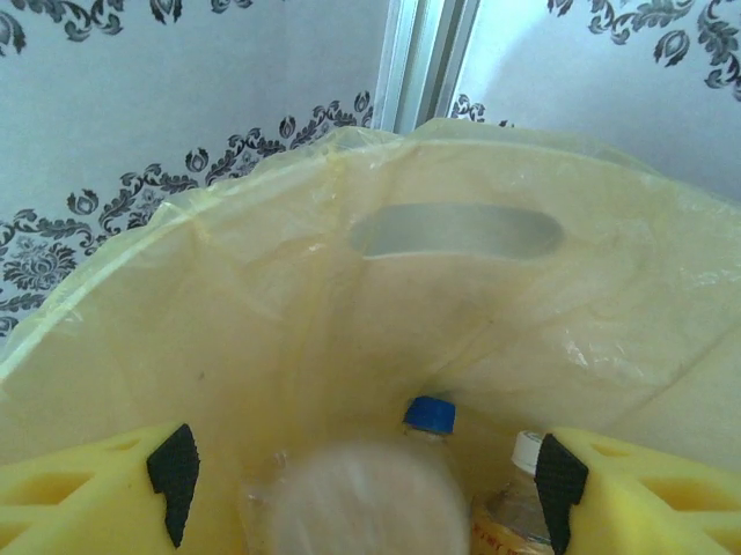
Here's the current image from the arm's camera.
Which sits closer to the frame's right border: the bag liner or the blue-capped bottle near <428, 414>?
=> the blue-capped bottle
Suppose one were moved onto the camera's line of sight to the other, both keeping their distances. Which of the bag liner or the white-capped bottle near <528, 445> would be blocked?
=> the white-capped bottle
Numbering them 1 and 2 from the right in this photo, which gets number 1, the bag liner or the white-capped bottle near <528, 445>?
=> the white-capped bottle
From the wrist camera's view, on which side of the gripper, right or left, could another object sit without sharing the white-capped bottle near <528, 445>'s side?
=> left
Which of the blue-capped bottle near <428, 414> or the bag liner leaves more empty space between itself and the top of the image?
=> the blue-capped bottle
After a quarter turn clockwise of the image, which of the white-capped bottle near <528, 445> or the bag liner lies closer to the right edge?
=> the bag liner
